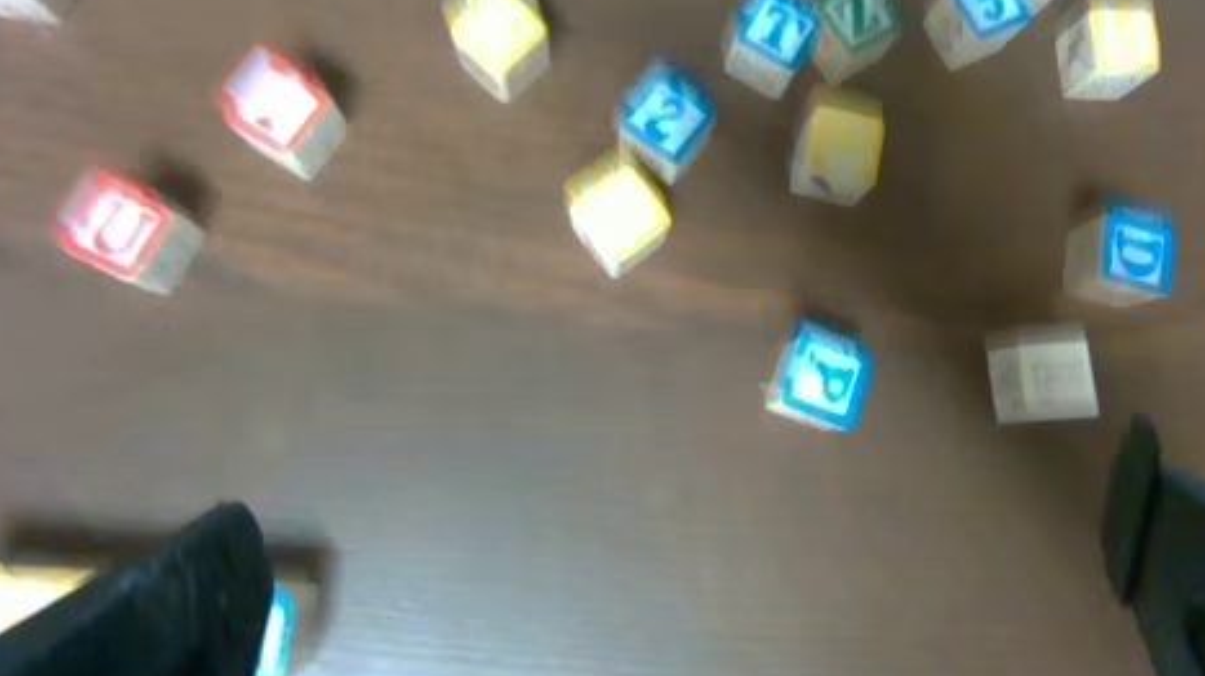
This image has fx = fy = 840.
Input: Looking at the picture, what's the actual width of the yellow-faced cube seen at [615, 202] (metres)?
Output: 0.036 metres, roughly.
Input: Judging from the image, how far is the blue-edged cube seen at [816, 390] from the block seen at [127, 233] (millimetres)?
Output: They're about 269 millimetres apart.
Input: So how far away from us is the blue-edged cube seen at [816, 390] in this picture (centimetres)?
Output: 32.6 centimetres, roughly.
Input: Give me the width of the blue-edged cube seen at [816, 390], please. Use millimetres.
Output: Close to 35 millimetres.
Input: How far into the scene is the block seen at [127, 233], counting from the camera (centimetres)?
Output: About 31.3 centimetres from the camera.
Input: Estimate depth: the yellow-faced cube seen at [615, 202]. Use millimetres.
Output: Roughly 336 millimetres.
